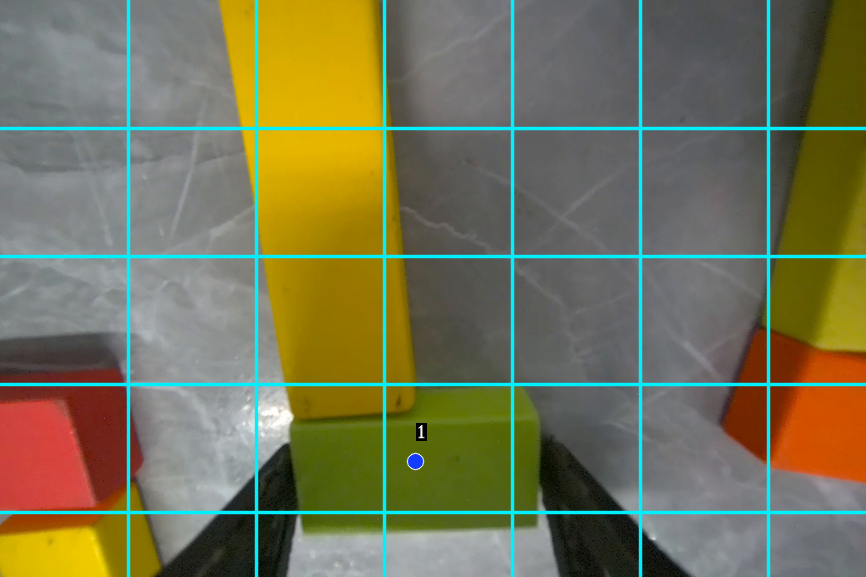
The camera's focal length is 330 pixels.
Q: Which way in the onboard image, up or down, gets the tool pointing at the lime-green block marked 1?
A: up
